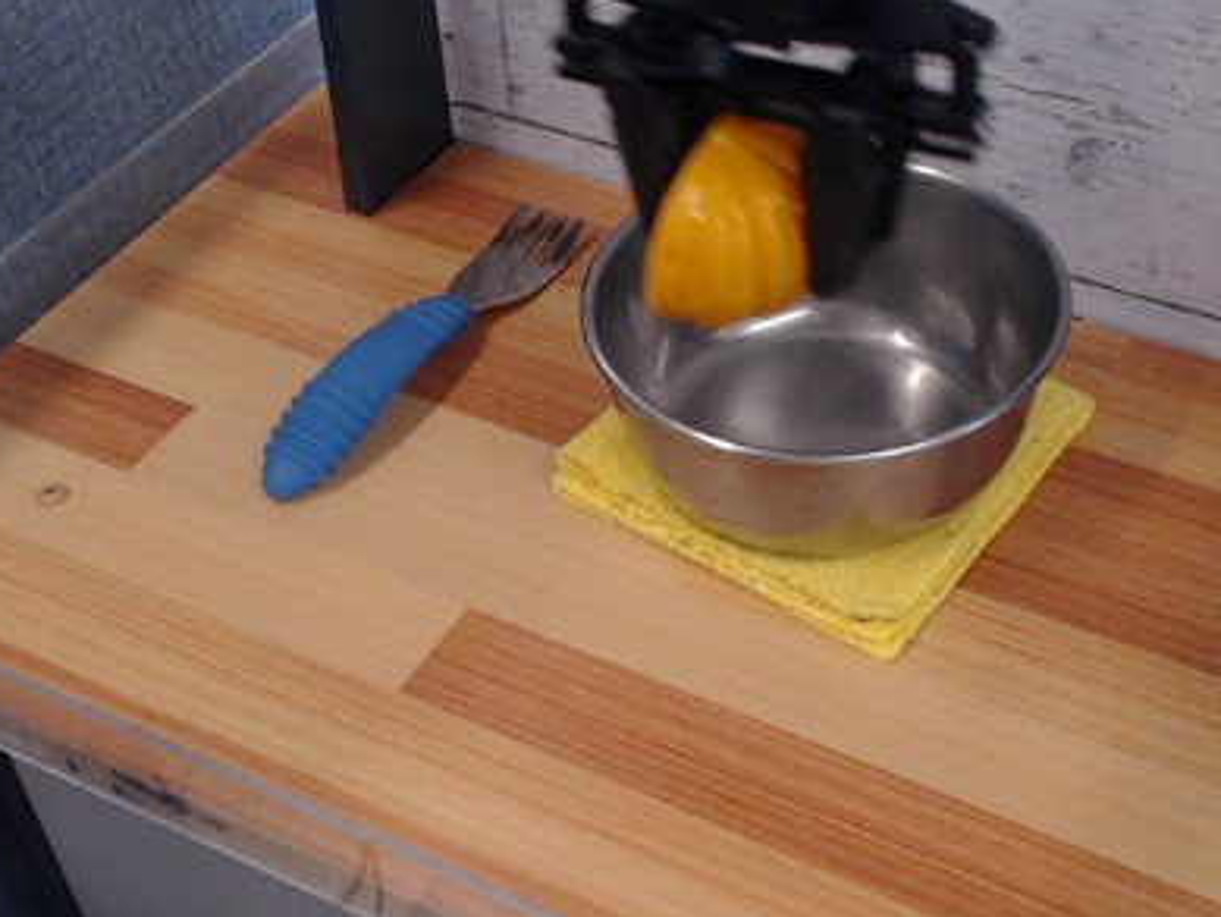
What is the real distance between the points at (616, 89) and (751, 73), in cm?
3.0
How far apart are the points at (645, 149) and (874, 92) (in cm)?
5.7
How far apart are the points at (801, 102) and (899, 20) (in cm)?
2.9
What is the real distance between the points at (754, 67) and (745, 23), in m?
0.022
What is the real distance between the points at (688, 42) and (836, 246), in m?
0.056
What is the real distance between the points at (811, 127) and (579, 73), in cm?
6.3
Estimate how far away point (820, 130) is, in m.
0.399
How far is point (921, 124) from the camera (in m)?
0.398
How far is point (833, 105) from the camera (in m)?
0.396
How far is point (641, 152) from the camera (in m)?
0.426
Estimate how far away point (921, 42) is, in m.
0.383
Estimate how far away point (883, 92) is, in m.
0.396
